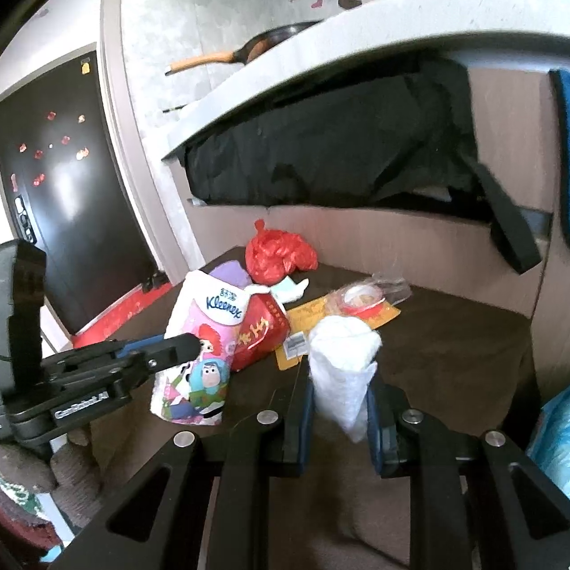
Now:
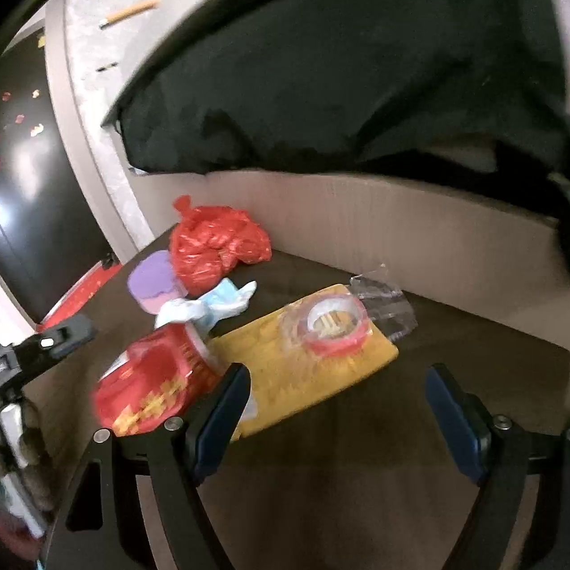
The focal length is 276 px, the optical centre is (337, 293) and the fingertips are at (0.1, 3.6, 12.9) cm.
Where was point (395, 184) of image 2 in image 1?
[397, 212]
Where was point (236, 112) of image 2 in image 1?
[299, 167]
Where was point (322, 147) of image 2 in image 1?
[354, 191]
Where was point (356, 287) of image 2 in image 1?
[375, 278]
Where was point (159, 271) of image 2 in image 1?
[231, 273]
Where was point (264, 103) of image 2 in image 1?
[318, 163]
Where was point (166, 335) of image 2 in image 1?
[256, 297]
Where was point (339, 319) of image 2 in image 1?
[365, 299]
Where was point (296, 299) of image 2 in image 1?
[336, 288]
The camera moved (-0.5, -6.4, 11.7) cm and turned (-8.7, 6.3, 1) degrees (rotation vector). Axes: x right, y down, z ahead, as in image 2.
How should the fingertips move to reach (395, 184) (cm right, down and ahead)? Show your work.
In image 1: (397, 212)
Lens distortion: small
Corrected for the turn = (397, 212) rotated by (8.7, -6.3, -1) degrees = (367, 165)
Parallax in x = 367 − 395 = -28 px
Pixels from centre = 367 − 337 = 30 px
Depth = (focal length × move right − pixels from centre × move ahead) / parallax = (276 × (-0.5) − 30 × 11.7) / (-28) = (-138 − 351) / (-28) = -489 / (-28) = 17.5 cm
Right of the camera ≈ 4.0 cm
Down from the camera ≈ -7.5 cm
From the fingertips = (right, down, depth) − fingertips = (4.0, -7.5, 17.5) − (0.1, 3.6, 12.9) = (3.9, -11.1, 4.6) cm
Would the fingertips close on that exact spot? no
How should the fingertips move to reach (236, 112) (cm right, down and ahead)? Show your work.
In image 1: (299, 167)
Lens distortion: too large to triangulate
Depth ≈ 18.2 cm
Right of the camera ≈ -8.4 cm
Down from the camera ≈ -15.0 cm
From the fingertips = (right, down, depth) − fingertips = (-8.4, -15.0, 18.2) − (0.1, 3.6, 12.9) = (-8.5, -18.6, 5.3) cm
Would the fingertips close on that exact spot? no
